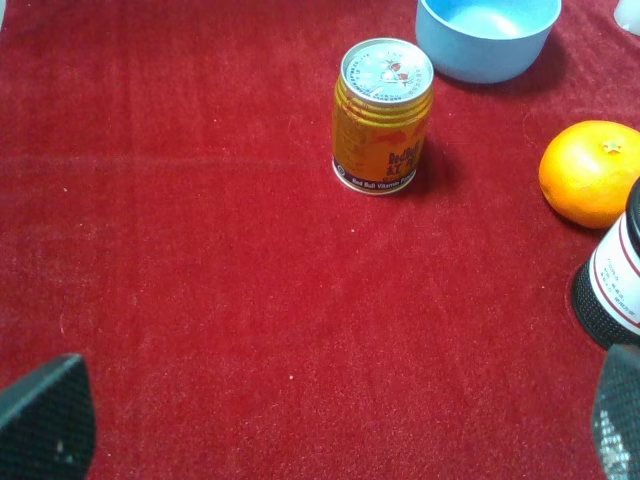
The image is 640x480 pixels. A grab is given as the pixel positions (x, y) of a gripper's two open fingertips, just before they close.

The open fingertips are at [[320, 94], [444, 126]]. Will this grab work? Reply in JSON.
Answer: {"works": true}

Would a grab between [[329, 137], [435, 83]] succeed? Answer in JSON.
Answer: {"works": true}

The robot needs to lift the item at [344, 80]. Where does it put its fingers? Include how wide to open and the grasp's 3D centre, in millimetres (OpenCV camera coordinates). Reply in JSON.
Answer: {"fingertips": [[319, 100], [446, 117]], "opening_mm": 86, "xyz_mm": [43, -87, 413]}

